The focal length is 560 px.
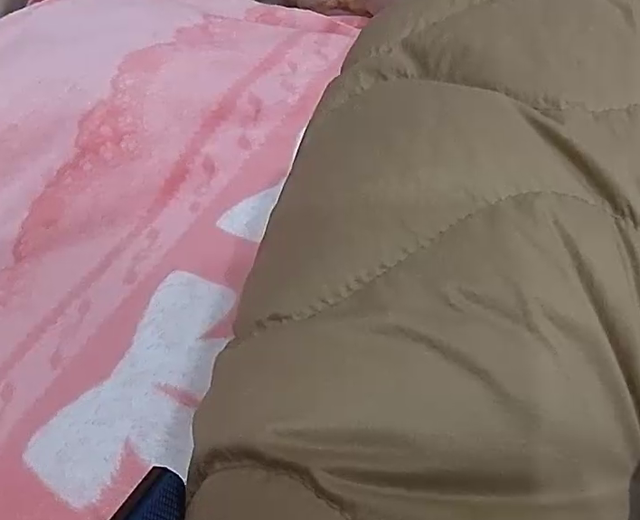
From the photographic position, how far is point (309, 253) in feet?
0.366

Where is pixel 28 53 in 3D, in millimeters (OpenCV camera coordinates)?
(-229, -159, 366)

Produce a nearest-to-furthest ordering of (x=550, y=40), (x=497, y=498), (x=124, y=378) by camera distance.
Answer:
1. (x=497, y=498)
2. (x=550, y=40)
3. (x=124, y=378)

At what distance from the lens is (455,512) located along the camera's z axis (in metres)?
0.078

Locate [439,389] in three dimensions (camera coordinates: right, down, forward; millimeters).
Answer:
(19, 21, 87)

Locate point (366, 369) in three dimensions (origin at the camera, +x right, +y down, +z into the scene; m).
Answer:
(0.007, 0.018, 0.090)

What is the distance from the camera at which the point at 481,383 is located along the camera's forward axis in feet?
0.285

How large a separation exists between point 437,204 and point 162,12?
0.383 meters

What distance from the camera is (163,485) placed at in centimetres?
9.9

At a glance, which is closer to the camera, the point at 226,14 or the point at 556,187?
the point at 556,187

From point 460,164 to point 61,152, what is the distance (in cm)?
28.5

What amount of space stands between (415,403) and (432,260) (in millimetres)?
29

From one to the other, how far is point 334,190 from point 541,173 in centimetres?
4.4

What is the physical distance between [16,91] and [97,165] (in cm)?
10.7

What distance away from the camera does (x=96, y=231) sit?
0.301 m

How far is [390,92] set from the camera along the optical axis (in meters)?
0.141

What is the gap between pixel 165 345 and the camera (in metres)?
0.223

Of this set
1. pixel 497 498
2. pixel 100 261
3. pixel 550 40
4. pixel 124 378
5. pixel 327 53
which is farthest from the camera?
pixel 327 53

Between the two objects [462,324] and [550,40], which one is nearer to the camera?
[462,324]

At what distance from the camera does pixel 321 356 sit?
93mm

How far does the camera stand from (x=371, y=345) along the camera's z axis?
0.093 meters

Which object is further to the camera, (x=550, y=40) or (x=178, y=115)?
(x=178, y=115)

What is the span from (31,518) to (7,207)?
0.214m
